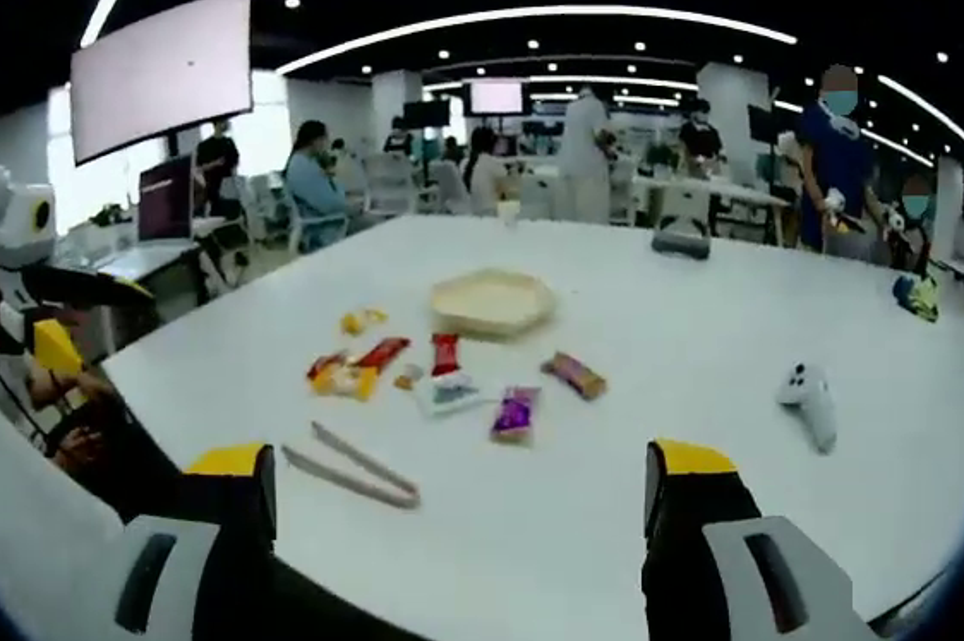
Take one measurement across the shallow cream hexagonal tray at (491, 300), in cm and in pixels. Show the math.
True size ≈ 20.2 cm
Edge pixels: (431, 303), (554, 303)
Size in the image = 554 - 431 = 123 px
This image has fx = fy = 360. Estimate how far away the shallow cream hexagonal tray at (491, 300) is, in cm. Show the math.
Distance = focal length * true size / size in the image = 360 * 20.2 / 123 = 59.1 cm
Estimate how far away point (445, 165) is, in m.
2.521
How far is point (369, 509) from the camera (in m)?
0.252
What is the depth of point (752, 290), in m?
0.602
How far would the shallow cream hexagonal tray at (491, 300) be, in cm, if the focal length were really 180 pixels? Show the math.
Distance = focal length * true size / size in the image = 180 * 20.2 / 123 = 29.6 cm
